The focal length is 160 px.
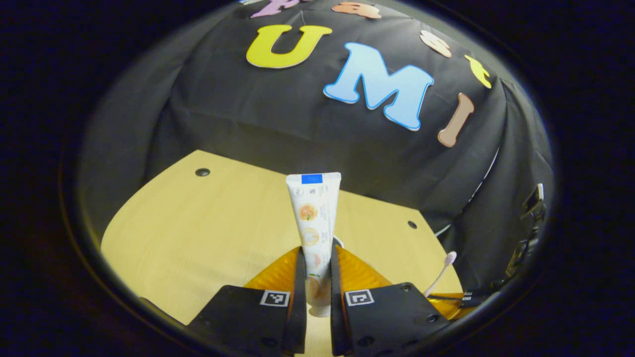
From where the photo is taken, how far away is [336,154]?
1.852 ft

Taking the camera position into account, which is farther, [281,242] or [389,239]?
[389,239]

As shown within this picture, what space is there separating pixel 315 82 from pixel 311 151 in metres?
0.282

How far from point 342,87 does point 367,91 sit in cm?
8.2

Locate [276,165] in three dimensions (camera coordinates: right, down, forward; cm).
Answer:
(-15.7, -8.2, 60.3)

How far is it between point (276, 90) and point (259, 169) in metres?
0.343

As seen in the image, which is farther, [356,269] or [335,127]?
[335,127]

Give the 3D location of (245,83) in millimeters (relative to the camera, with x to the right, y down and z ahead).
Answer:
(-240, -390, 394)

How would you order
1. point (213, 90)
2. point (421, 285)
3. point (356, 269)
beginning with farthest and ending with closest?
point (213, 90), point (421, 285), point (356, 269)

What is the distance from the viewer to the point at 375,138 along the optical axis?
518mm

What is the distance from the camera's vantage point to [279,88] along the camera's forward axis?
0.416 m

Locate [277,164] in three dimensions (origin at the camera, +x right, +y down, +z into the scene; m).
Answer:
(-0.154, -0.086, 0.600)

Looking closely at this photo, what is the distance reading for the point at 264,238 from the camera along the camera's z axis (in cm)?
34.4

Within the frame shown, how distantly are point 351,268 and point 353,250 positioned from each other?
33.3 cm

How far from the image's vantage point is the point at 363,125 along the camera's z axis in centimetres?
49.0

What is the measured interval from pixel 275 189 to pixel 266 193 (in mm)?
39

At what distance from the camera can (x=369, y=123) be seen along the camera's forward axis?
1.589 ft

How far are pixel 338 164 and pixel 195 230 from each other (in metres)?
0.523

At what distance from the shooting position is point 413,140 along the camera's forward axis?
0.509 meters

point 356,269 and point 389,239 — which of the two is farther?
point 389,239

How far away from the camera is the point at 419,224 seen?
2.036ft

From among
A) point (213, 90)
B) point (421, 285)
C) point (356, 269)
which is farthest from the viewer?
point (213, 90)

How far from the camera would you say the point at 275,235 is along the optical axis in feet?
1.187
